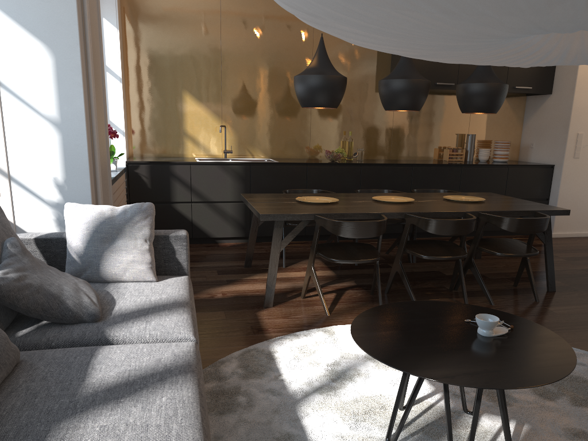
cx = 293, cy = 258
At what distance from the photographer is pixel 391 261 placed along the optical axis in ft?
16.5

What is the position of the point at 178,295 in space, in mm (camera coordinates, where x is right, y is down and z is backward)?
(-589, 187, -2583)

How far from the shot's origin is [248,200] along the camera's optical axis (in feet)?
13.6

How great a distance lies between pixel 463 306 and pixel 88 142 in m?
2.36

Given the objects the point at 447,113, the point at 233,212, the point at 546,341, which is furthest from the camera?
the point at 447,113

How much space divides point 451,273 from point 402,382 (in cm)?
277

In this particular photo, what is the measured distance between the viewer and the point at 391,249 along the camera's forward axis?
5.23 m

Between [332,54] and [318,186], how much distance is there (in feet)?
5.45

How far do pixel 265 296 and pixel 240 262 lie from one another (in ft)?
4.06

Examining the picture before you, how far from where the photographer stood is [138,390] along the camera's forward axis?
163 centimetres

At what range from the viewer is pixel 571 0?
0.76m

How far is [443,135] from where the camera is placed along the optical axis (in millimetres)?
6596

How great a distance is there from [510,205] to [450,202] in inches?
18.7

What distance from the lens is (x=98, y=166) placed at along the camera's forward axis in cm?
323

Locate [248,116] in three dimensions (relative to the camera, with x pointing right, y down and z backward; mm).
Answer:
(-532, -1673, -5990)

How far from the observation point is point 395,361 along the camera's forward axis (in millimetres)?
1791

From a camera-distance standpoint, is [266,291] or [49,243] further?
[266,291]

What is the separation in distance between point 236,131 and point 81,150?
10.2 ft

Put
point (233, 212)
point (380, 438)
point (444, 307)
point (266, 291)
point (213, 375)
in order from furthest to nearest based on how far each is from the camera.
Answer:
point (233, 212) → point (266, 291) → point (213, 375) → point (444, 307) → point (380, 438)

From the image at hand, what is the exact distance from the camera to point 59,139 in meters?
3.02

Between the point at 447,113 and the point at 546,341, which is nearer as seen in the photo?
the point at 546,341

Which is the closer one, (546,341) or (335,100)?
(546,341)

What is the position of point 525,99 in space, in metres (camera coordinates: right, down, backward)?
(3.07, -2.11, -6.73)
